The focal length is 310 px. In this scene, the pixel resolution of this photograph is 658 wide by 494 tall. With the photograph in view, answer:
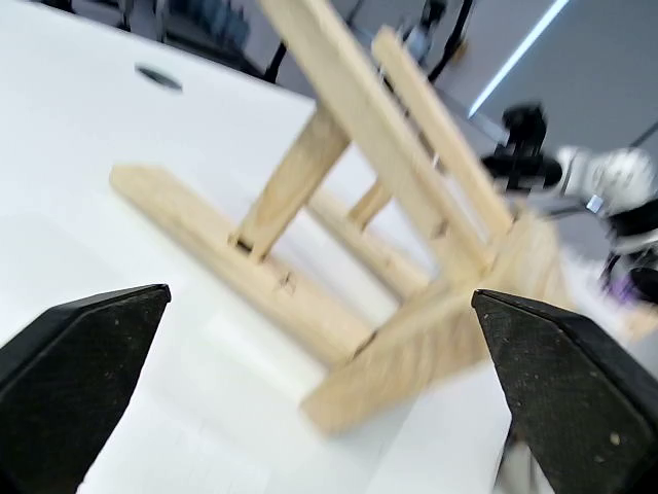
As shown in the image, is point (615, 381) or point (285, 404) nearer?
point (615, 381)

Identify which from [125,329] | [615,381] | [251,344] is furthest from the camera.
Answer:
[251,344]

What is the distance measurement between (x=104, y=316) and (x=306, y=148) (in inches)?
5.85

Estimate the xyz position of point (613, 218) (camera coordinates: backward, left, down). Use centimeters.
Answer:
(-38.1, -34.8, -6.2)

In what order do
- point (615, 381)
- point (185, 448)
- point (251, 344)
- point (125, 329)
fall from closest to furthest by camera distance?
point (615, 381) → point (125, 329) → point (185, 448) → point (251, 344)

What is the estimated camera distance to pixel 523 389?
72 millimetres

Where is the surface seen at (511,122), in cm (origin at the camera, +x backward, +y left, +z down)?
(-35.9, -20.9, -16.8)

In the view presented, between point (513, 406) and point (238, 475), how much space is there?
0.128 metres

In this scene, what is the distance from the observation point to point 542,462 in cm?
6.5

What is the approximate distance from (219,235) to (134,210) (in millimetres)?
63

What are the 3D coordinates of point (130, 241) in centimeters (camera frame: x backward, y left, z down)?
(-20.8, 13.2, -1.9)

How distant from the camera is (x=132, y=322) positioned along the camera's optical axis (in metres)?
0.080

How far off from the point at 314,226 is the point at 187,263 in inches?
6.25

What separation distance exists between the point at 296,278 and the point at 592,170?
0.393 m

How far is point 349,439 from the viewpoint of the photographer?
0.186 metres

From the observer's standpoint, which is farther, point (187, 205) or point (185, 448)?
point (187, 205)

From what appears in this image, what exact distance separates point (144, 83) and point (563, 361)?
46.4cm

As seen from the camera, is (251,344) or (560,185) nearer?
(251,344)

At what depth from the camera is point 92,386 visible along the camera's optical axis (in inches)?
2.60

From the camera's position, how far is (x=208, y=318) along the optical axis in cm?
19.8

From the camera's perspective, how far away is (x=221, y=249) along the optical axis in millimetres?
222

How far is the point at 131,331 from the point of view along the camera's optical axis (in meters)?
0.079

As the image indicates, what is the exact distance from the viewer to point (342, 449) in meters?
0.180
